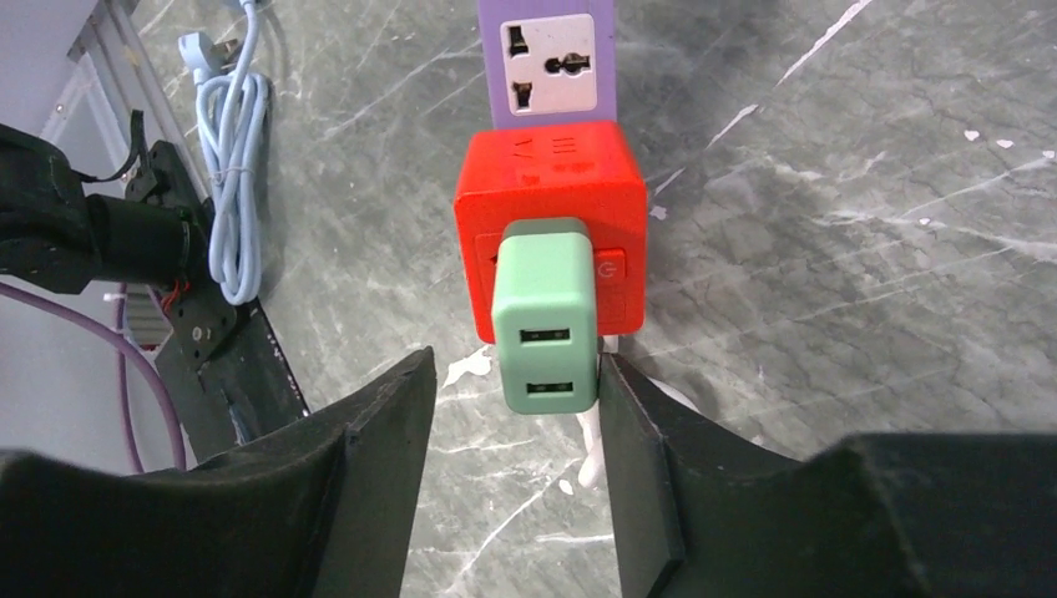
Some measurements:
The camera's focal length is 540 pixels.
**Question:** Give your best guess for how wide the teal plug at (545, 312) is.
**Answer:** 1.0 inches

**Question:** Give the 3D distance separating the red adapter at (556, 171) and the teal plug at (545, 312).
**Answer:** 2.3 inches

**Question:** What's the depth to the teal plug at (545, 312)?
**Answer:** 5.2 inches

**Question:** What is the longest dimension of the teal plug at (545, 312)?
**Answer:** 2.2 inches

